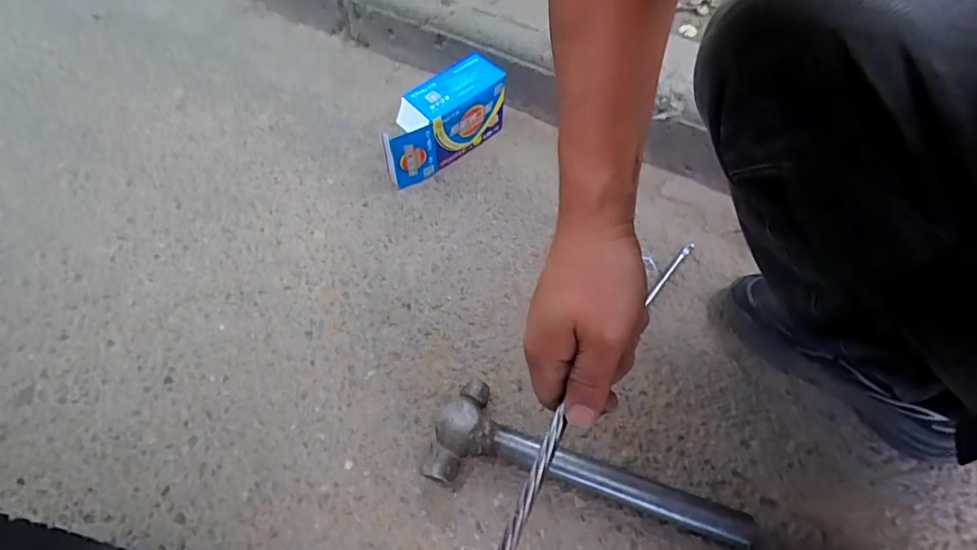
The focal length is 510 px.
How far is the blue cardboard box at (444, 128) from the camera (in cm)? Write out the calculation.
Opposite edges: (385, 156), (505, 77)
Real size ≈ 21.0 cm
Size in pixels = √((505 − 385)² + (156 − 77)²) = 144 px
Distance = focal length × real size ÷ size in pixels = 510 × 21.0 ÷ 144 = 74.4 cm
